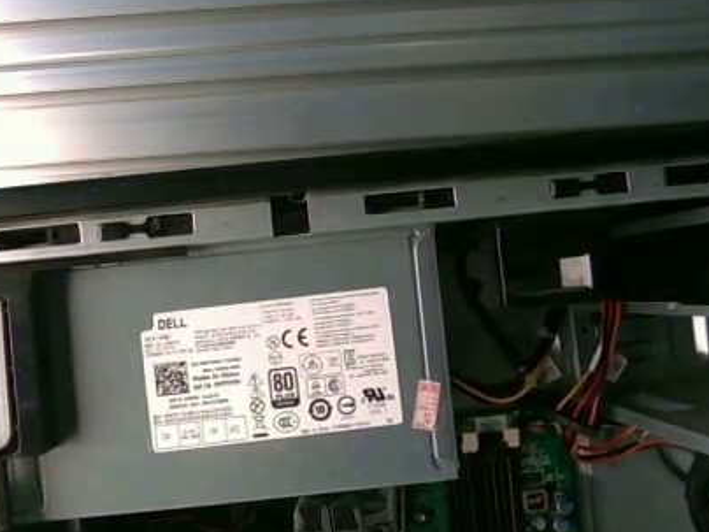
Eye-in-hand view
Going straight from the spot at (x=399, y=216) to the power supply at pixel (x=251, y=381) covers 67mm.
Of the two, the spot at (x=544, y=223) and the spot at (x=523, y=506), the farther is the spot at (x=523, y=506).
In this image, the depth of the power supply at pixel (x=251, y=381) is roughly 211mm.
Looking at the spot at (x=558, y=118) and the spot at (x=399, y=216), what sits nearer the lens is the spot at (x=399, y=216).
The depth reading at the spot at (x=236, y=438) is 210mm.
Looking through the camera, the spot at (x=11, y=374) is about 192mm away.
